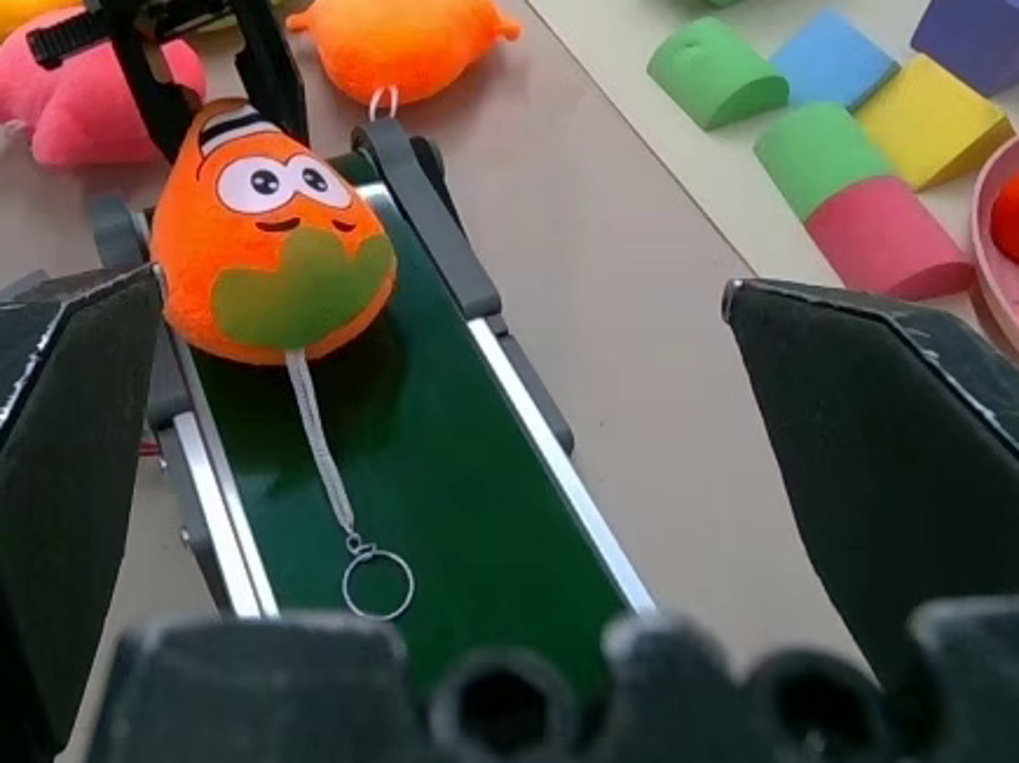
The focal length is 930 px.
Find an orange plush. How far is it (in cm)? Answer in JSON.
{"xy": [277, 260], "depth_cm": 21.8}
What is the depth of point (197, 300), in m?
0.222
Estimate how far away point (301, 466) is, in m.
0.248
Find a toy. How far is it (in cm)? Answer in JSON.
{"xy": [1006, 10], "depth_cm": 41.8}
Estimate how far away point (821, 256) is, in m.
0.378
